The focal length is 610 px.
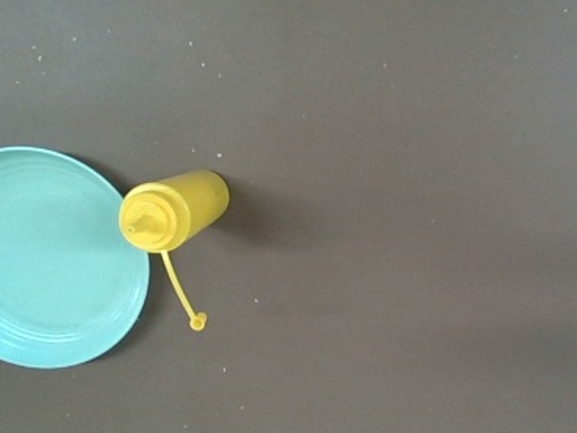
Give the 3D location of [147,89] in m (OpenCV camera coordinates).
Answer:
(-0.118, -0.108, 0.546)

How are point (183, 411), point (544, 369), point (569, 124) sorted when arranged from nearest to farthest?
point (569, 124)
point (544, 369)
point (183, 411)

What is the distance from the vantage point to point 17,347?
1.908 feet

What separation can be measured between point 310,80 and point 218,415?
327 millimetres

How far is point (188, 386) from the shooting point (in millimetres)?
589

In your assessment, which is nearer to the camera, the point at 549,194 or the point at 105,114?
the point at 549,194

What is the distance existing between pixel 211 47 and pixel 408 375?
1.134ft

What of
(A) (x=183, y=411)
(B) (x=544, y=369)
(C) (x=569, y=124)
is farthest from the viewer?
(A) (x=183, y=411)

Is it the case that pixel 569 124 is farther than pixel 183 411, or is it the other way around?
pixel 183 411

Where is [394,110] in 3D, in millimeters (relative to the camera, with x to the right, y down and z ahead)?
(93, -92, 525)

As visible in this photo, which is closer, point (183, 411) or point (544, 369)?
point (544, 369)

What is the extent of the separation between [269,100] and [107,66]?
140 mm

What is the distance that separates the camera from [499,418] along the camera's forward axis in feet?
1.839

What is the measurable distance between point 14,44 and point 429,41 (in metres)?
0.350

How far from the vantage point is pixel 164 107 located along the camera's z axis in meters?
0.547

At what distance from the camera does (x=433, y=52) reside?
1.684 feet

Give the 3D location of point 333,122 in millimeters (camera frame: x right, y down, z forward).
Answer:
(41, -81, 532)

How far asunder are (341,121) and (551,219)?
209 mm

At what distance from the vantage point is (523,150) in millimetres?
517

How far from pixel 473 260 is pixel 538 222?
6.8cm

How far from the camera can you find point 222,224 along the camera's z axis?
1.832 ft

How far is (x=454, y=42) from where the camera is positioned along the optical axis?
0.510 meters

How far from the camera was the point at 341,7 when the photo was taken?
517 millimetres
